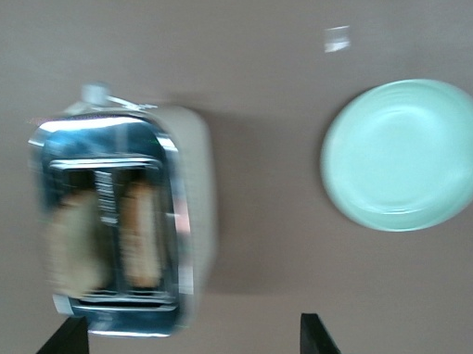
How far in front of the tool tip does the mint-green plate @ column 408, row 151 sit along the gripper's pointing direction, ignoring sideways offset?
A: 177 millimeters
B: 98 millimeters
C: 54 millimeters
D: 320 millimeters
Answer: D
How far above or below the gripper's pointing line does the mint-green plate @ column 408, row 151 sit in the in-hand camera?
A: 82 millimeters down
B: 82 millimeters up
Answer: B
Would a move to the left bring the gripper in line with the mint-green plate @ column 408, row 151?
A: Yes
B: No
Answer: B
